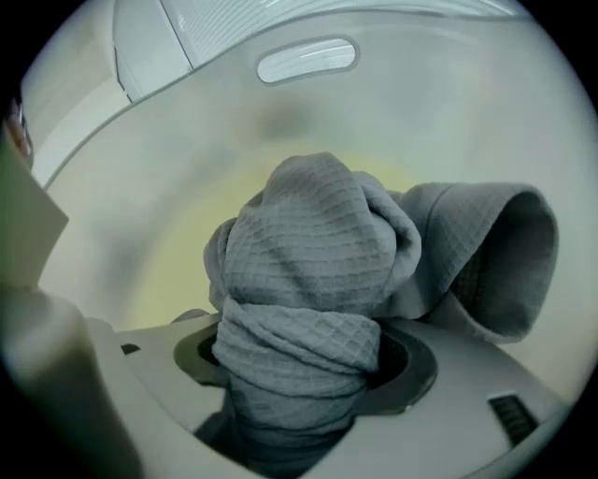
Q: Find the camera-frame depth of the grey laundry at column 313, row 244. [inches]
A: It's 2.8 in away.
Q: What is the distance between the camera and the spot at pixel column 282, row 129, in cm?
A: Depth: 27.1 cm.
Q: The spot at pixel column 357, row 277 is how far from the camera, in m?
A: 0.067 m or so.
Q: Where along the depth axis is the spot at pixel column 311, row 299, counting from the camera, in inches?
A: About 2.6 in.
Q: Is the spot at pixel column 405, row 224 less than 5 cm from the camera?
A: No.
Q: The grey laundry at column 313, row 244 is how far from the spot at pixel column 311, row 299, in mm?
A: That's roughly 27 mm.
